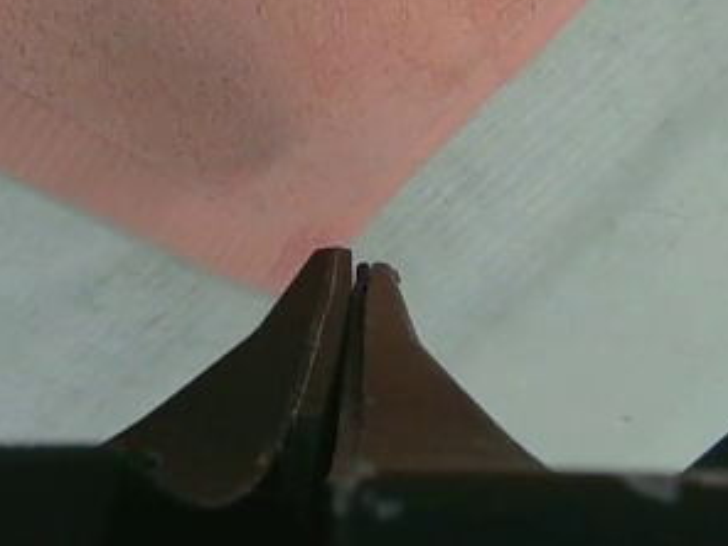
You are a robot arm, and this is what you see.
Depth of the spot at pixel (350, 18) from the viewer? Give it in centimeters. approx. 16.7 centimeters
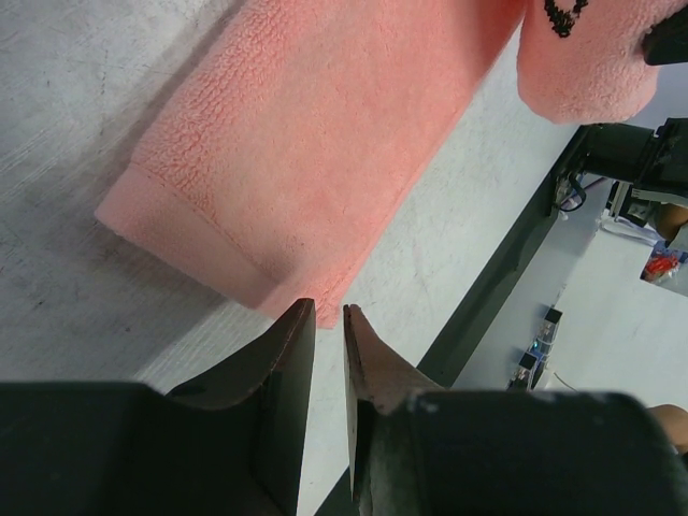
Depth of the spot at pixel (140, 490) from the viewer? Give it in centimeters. approx. 3.3 centimeters
